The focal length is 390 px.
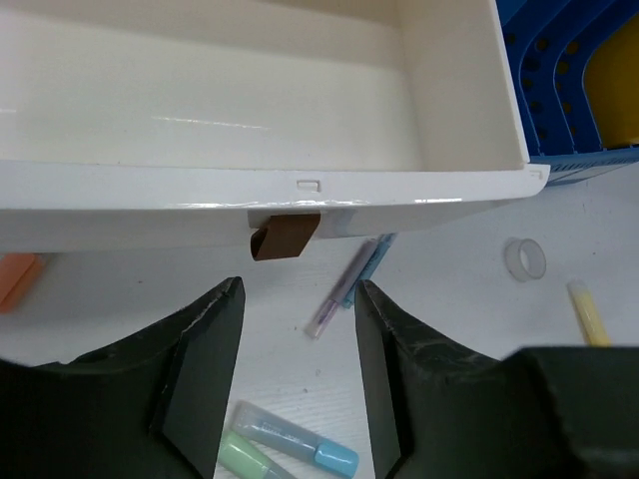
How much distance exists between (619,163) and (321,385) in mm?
453

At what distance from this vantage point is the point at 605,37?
0.379 meters

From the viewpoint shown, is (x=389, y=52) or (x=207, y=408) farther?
(x=389, y=52)

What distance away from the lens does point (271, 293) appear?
356mm

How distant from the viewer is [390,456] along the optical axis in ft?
0.261

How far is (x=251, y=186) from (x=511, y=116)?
0.458 feet

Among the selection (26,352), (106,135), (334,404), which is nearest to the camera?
(106,135)

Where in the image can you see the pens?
(349,284)

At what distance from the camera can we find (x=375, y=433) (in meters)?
0.099

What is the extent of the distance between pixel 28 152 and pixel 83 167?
0.072 m

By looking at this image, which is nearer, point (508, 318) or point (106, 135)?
point (106, 135)

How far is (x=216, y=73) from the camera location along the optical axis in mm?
201

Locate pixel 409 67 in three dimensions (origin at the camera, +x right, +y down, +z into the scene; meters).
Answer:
(0.063, -0.113, 0.250)

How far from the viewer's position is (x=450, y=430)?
53 millimetres

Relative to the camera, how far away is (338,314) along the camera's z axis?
1.243 feet

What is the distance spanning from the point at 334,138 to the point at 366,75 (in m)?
0.052

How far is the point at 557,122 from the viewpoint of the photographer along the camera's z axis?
0.388 metres

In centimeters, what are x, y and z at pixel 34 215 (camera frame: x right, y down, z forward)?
(-8.0, -0.8, 11.2)
